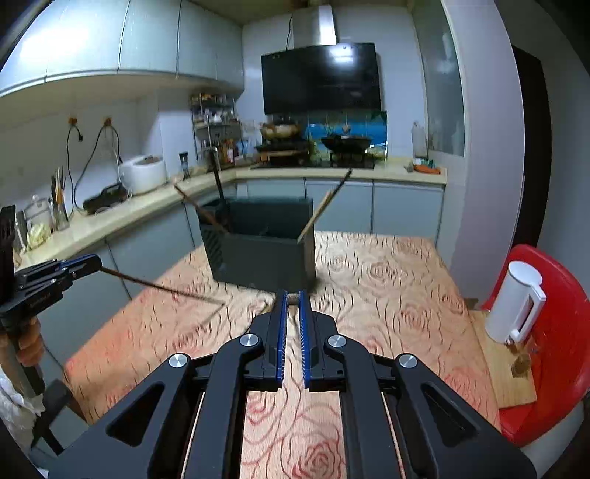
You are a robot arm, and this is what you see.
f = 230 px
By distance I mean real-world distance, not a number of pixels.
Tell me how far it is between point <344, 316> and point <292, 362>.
The distance of point <344, 316> from point <292, 362> is about 12.0cm.
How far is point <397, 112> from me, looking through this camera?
Measured from the camera, point <397, 112> is 130.0cm away.
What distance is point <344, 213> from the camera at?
Point <344, 213> is at a depth of 119.9cm.
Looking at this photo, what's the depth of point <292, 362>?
Point <292, 362> lies at roughly 27.2cm from the camera.
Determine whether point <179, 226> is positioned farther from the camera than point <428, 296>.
yes
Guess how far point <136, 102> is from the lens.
Measured from the camera, point <136, 102> is 107.1cm away.
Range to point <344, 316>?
The depth at point <344, 316> is 34.7cm.
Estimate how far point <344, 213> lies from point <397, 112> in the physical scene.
Taking depth into account, point <397, 112> and point <344, 213> are 90.2cm apart.
